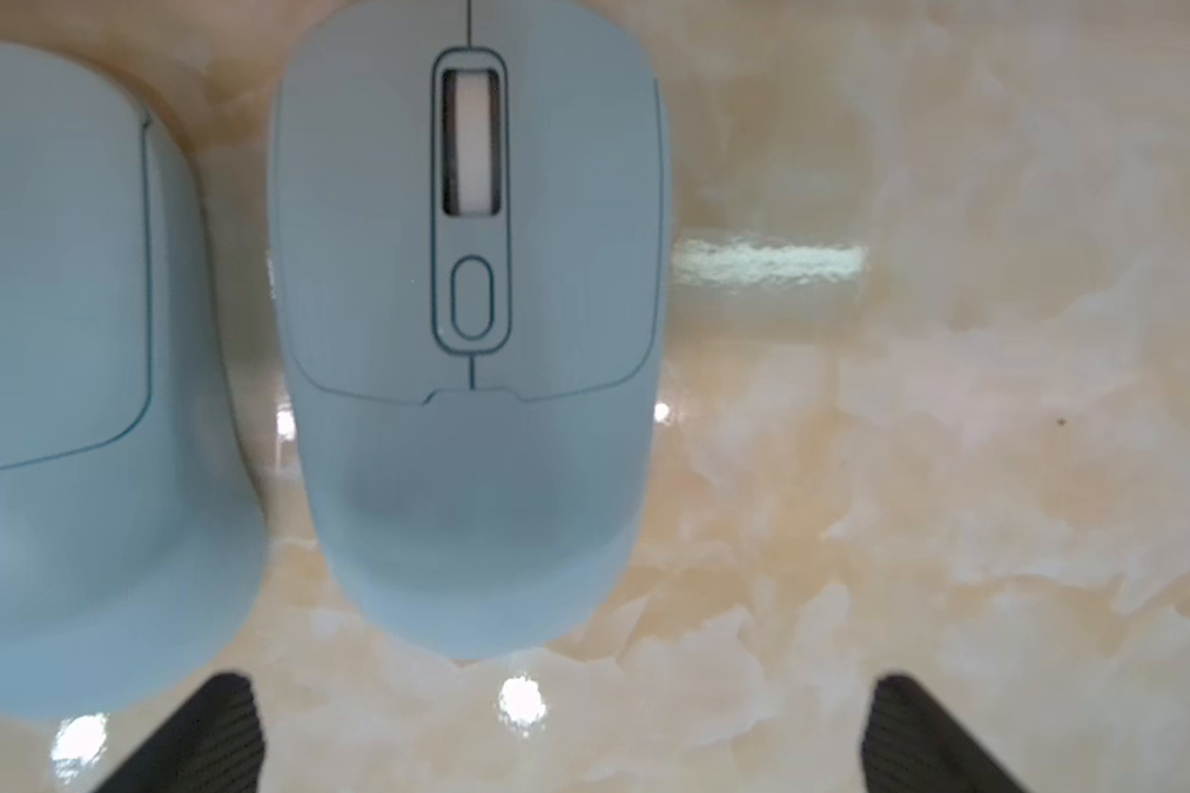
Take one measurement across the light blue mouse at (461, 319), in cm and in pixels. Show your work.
Actual size: about 5.1 cm
Endpoints: (281, 328), (662, 311)
Size in pixels = sqrt((662 - 281)^2 + (328 - 311)^2) = 381 px
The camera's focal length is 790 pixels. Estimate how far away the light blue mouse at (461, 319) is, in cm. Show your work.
Depth = focal length * actual size / size in pixels = 790 * 5.1 / 381 = 10.6 cm
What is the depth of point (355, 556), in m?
0.11
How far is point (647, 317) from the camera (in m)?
0.11
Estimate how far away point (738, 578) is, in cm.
16.0
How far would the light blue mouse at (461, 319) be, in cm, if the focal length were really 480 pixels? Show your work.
Depth = focal length * actual size / size in pixels = 480 * 5.1 / 381 = 6.4 cm
